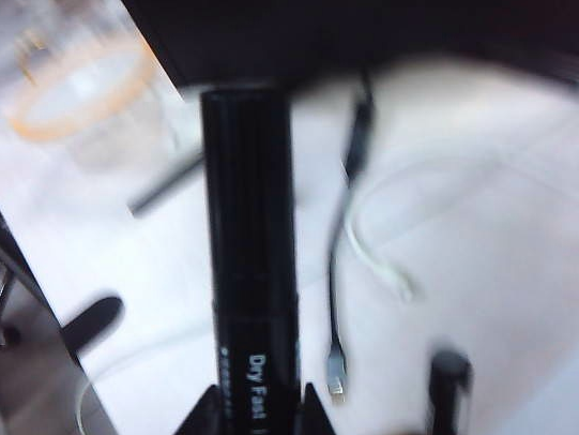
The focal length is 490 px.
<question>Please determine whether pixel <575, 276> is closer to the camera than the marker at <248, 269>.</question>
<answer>nope</answer>
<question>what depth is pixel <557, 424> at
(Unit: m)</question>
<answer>0.248 m</answer>
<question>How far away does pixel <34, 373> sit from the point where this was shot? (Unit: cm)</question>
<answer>136.9 cm</answer>
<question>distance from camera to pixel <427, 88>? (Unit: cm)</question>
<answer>45.4 cm</answer>
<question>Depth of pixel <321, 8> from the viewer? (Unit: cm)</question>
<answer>38.4 cm</answer>
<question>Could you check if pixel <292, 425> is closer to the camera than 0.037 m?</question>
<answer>nope</answer>
